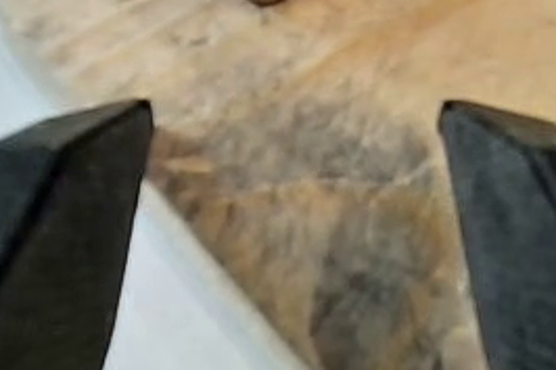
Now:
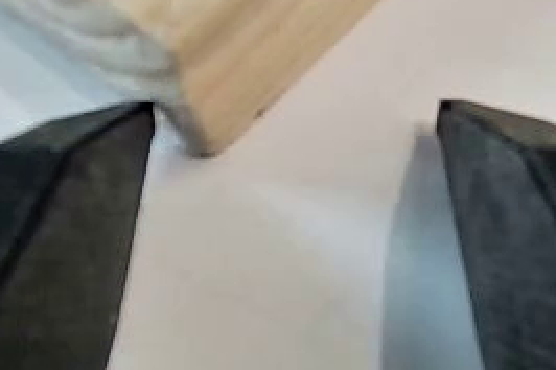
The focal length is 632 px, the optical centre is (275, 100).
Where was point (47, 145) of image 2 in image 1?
on the gripper
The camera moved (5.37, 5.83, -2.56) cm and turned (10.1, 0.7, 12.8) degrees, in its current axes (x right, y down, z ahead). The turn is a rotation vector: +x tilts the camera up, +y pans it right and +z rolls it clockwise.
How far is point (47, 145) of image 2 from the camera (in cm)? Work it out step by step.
Match in image 1: it moves with the camera, so can't triangulate
Estimated depth ~ 7.6 cm
